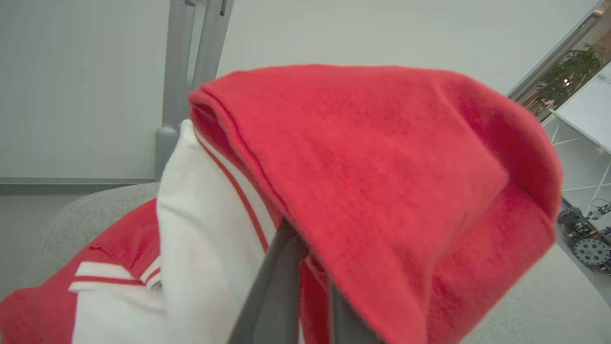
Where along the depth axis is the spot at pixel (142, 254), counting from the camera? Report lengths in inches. Roughly 5.6 inches from the viewpoint.
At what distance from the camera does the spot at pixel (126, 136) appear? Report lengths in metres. The camera is 0.457 metres from the spot at pixel (126, 136).
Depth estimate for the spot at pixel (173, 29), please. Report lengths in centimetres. Its depth is about 35.8 centimetres.
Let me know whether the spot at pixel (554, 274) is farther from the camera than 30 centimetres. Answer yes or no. yes
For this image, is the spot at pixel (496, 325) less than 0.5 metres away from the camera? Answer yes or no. yes
